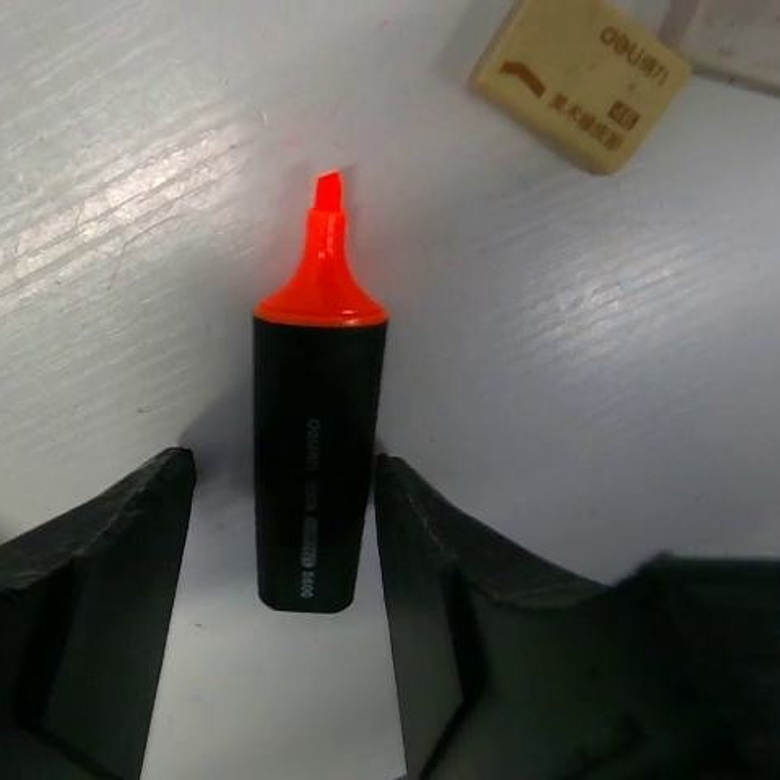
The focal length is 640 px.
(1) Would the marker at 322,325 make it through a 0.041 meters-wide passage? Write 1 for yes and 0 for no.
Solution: 1
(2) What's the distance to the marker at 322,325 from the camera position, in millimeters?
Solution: 122 millimeters
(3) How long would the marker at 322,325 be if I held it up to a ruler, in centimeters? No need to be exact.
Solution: 10 centimeters
